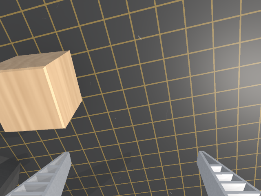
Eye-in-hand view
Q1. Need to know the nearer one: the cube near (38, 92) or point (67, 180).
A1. Closer: the cube near (38, 92)

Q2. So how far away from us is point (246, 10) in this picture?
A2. Maybe 13.0cm.

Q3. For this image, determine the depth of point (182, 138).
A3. Roughly 18.1cm from the viewpoint.

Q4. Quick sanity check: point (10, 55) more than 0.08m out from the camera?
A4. Yes

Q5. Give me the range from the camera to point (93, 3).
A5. 13.2cm or so.

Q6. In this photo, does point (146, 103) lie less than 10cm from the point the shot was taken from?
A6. No

